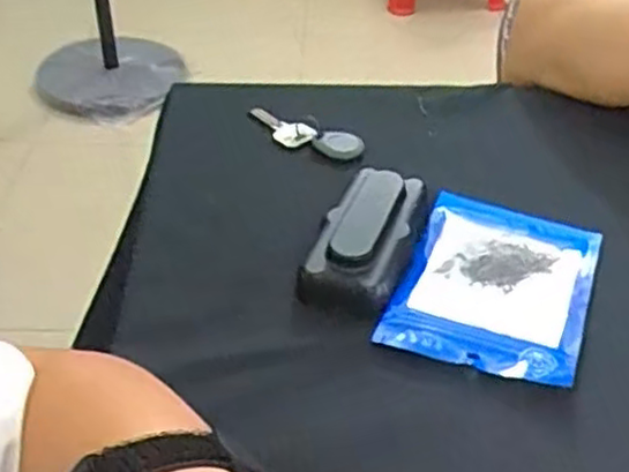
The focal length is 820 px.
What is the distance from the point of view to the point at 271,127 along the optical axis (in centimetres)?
56.5

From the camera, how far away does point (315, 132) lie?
553mm

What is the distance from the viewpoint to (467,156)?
0.562 meters

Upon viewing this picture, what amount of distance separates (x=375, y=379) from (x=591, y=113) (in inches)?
11.68

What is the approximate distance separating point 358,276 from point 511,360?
88mm

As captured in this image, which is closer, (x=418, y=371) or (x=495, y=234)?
(x=418, y=371)

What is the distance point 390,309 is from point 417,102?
0.729ft

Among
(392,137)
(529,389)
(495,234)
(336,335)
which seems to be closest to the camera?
(529,389)

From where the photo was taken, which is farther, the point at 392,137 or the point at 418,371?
the point at 392,137

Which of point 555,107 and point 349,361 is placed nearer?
point 349,361

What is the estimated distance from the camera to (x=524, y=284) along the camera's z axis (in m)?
0.448

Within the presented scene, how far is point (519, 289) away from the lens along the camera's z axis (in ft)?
1.461

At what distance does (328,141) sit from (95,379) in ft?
0.936

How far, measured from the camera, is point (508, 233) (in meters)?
0.474

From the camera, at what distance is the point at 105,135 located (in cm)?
195.6

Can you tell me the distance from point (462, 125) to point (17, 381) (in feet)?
1.244

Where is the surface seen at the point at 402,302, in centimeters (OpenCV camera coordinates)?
(4.5, 3.5, 42.4)

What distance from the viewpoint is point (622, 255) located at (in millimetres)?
461

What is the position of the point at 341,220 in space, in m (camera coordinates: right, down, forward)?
(0.014, -0.008, 0.444)

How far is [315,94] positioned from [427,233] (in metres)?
0.167

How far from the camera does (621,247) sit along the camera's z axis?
467 millimetres

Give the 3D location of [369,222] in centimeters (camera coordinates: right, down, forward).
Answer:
(2.9, -0.7, 43.4)

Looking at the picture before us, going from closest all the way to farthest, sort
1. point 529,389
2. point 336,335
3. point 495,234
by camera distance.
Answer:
point 529,389
point 336,335
point 495,234
